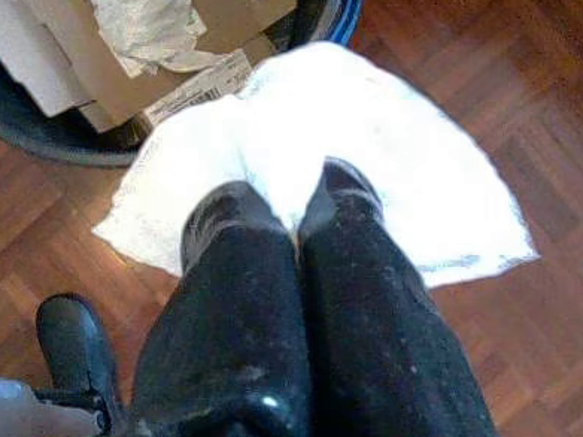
What distance separates the white paper sheet at pixel (404,155) from the camera, in cm? Format: JSON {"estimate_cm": 10.9}
What depth does the camera see the point at (550,121) at, in cm? Format: JSON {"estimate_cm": 66.8}
Is the separation between the point at (45,187) and the camera under 160cm? Format: JSON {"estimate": true}
